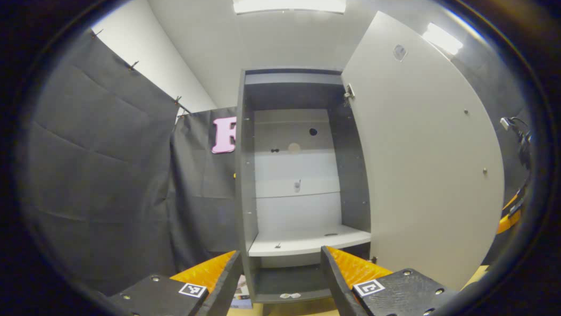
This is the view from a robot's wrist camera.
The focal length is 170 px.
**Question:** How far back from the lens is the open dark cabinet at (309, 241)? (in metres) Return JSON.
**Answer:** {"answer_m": 0.454}

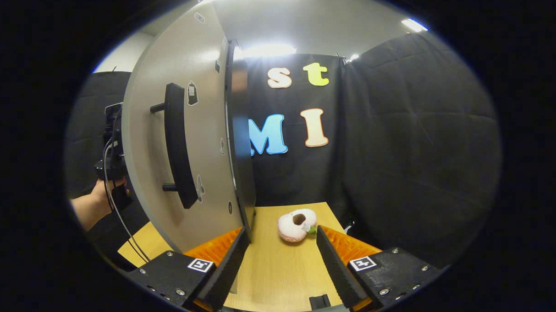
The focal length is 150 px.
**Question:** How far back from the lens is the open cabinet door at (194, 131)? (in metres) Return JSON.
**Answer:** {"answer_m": 0.200}

